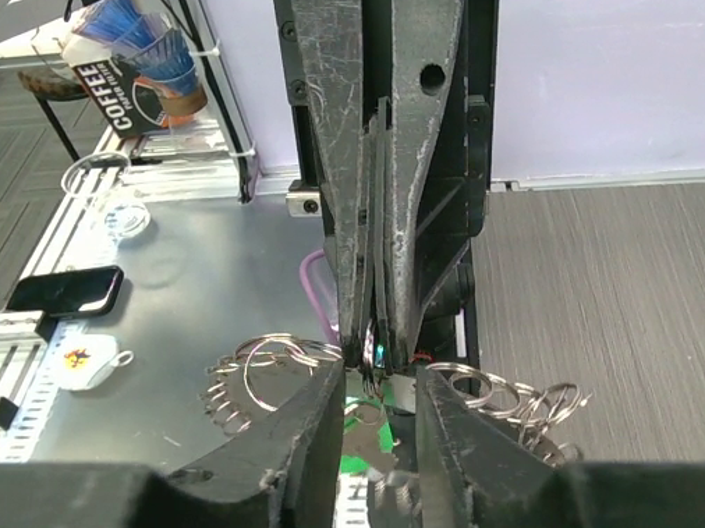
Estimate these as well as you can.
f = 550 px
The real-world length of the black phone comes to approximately 14.4 centimeters.
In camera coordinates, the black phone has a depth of 67.7 centimeters.
